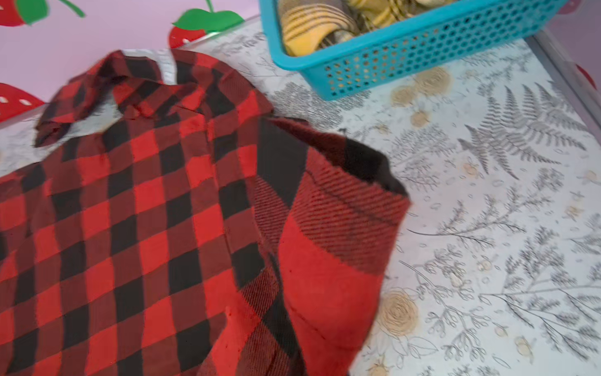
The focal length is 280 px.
What is the depth value of the blue basket seen at x=421, y=56? (in inches) 12.6
Can you tell if the spot at x=369, y=45 is more than 6 in away from the camera? (Y/N) Y.
Estimate depth: the spot at x=493, y=88. (in inches) 12.5
Can you tell me whether the spot at x=520, y=13 or the spot at x=184, y=84 is closer to the camera? spot at x=520, y=13
Of the spot at x=443, y=228 and the spot at x=127, y=124, which one is farther from the camera? spot at x=127, y=124
How far back from the lens is the spot at x=409, y=278? (in inches) 10.8
What is the Euclidean distance between the spot at x=127, y=124 and the blue basket seen at x=421, y=56? (in inches) 17.4
